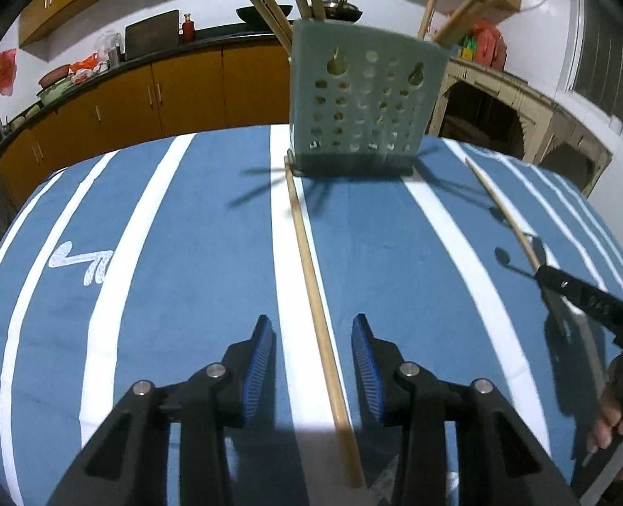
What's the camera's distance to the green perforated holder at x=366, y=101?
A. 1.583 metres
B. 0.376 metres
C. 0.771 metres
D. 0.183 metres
D.
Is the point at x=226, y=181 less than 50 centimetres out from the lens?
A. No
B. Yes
B.
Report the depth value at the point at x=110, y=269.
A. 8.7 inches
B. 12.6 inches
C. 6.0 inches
C.
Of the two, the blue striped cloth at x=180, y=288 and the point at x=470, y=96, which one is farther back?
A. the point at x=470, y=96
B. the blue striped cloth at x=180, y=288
A.
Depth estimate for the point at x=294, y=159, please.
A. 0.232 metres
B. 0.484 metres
A.
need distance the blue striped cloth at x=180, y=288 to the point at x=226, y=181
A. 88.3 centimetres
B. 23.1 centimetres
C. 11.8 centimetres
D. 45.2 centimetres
C.
